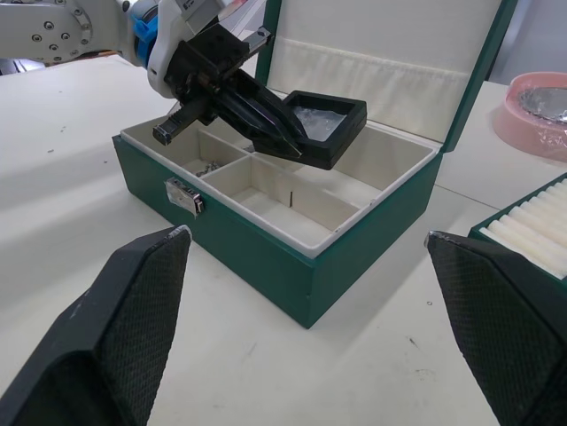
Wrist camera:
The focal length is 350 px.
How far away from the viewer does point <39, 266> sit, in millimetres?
252 mm
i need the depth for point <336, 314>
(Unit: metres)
0.224 m
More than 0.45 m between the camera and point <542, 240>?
no
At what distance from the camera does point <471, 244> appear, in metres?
0.086 m
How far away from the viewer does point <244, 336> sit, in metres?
0.211 m
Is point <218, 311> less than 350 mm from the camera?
yes
